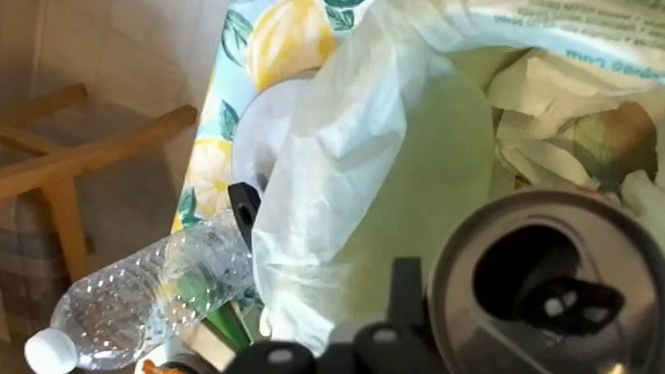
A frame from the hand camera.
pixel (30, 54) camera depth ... 163 cm
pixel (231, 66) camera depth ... 51 cm
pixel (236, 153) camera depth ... 51 cm
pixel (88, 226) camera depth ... 176 cm
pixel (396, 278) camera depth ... 15 cm
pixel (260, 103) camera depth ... 48 cm
